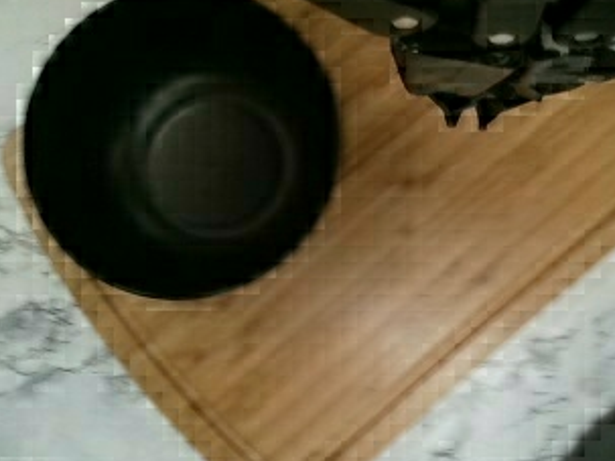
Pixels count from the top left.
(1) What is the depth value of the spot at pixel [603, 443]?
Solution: 347 millimetres
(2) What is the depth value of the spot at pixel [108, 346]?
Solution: 410 millimetres
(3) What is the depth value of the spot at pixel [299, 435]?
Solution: 371 millimetres
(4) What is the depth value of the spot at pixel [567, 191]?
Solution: 370 millimetres
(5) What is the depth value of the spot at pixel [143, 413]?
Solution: 402 millimetres
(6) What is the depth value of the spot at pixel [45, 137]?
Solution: 350 millimetres
